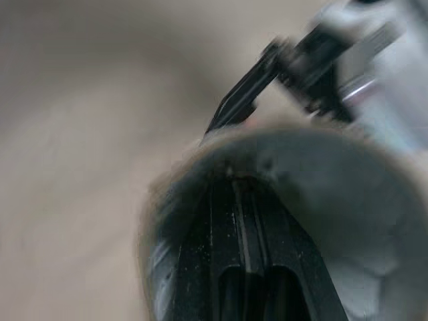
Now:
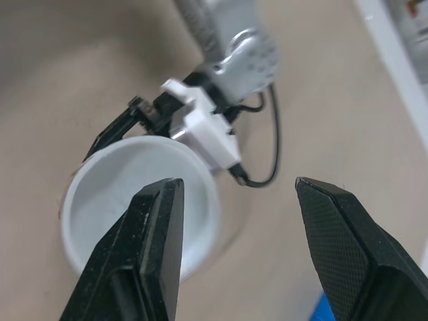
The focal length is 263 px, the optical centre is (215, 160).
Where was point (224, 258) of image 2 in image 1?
out of view
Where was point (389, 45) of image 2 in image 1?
out of view
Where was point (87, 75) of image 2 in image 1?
[18, 156]
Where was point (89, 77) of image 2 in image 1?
[20, 158]
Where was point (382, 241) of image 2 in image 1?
on the gripper
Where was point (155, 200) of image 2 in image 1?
on the gripper
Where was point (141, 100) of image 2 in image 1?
moved
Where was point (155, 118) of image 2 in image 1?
moved
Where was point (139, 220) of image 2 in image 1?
on the gripper
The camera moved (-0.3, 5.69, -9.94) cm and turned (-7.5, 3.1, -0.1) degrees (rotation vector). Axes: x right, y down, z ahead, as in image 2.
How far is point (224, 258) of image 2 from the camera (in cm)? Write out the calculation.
In image 1: out of view, so can't triangulate
Depth ≈ 30.3 cm
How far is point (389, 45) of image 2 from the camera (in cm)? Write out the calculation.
In image 1: out of view, so can't triangulate
Depth ≈ 54.6 cm
